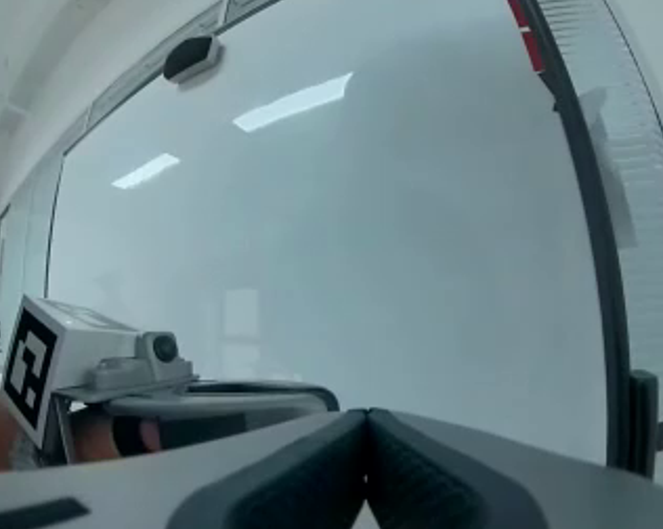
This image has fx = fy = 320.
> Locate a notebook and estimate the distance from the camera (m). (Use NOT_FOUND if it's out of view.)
NOT_FOUND
